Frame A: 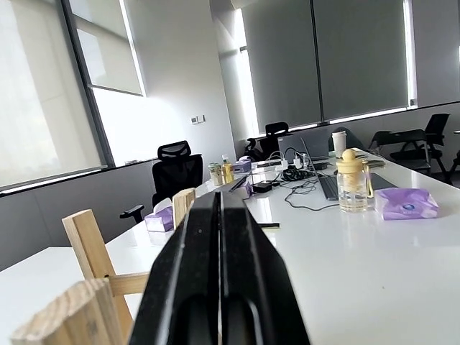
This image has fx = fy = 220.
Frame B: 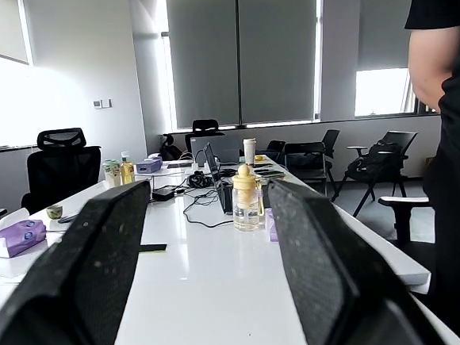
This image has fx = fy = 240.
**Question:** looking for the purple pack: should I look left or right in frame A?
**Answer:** Right

